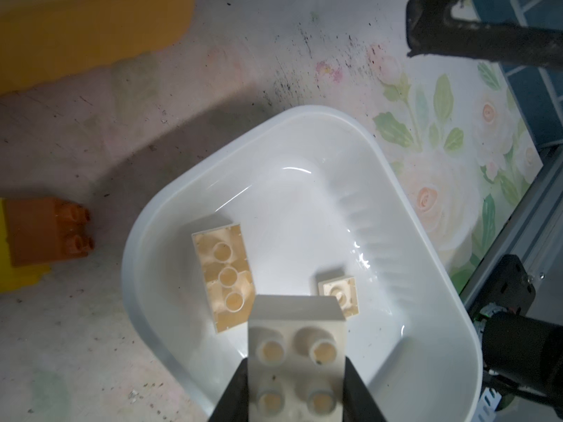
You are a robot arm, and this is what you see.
Query: Please determine whether pixel column 496, row 82 is closer to the camera than the white tub at pixel column 330, row 120. Yes or no?
Result: No.
Query: Please determine whether pixel column 341, row 180 is closer to the camera than the oblong cream brick at pixel column 226, row 278. Yes or no?
Result: No.
Query: Depth estimate for pixel column 42, row 276, please.
Result: 0.146 meters.
Query: Looking at this photo, what's the depth of pixel column 183, row 132?
Result: 0.178 meters.
Query: What is the distance between the camera and pixel column 89, row 96?
Result: 0.162 meters.
Query: Pixel column 165, row 128 closer than 0.14 meters to the lens? Yes or no?
Result: No.
Query: What's the distance from my viewpoint to pixel column 88, row 290?
Result: 0.153 meters.
Query: Taking depth into account, what's the distance between pixel column 165, row 128 and the white tub at pixel column 330, row 120?
Result: 0.115 meters.
